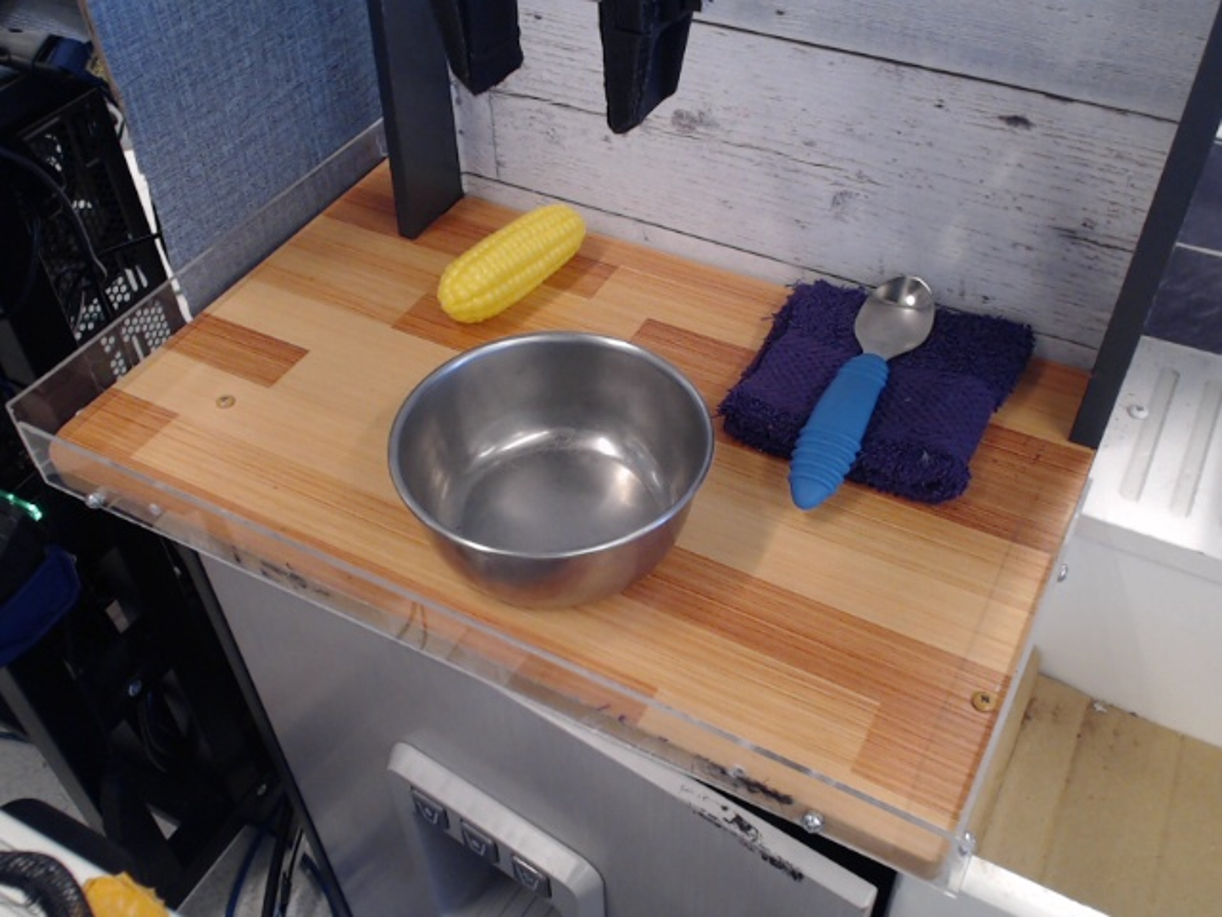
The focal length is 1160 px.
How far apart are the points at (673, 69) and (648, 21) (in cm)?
3.3
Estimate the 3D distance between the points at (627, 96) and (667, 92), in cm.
2.4
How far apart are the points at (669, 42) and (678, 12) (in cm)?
2.6
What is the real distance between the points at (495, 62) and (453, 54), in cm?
1.6
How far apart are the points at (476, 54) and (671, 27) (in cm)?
6.5
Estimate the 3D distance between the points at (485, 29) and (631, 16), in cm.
6.8
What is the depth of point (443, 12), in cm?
35.2
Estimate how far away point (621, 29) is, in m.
0.319
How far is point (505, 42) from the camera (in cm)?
37.4
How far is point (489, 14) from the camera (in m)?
0.363
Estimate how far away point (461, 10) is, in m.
0.351
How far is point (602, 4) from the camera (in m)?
0.317
